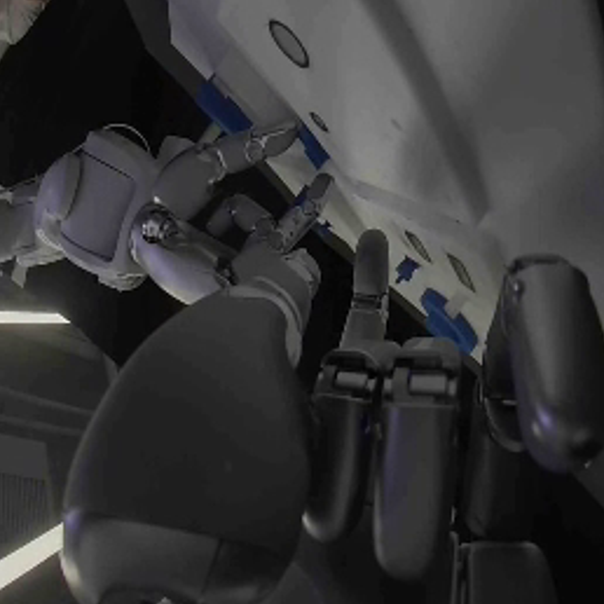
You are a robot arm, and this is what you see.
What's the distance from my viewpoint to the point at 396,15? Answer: Around 6.9 centimetres
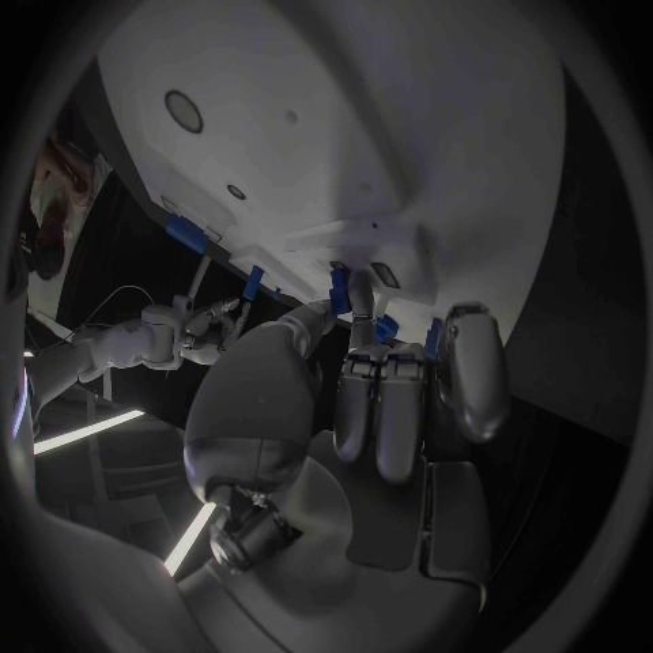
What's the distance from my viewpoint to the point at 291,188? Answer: Around 7.2 centimetres
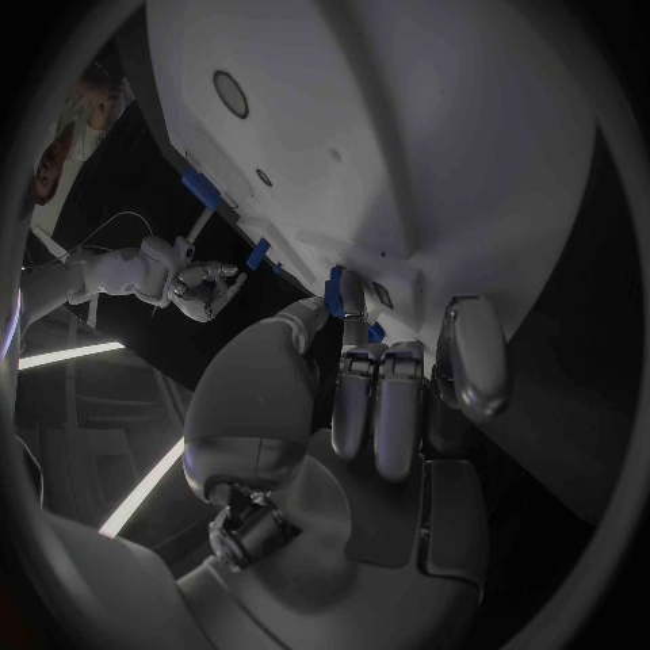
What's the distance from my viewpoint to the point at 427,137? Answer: Around 3.3 centimetres
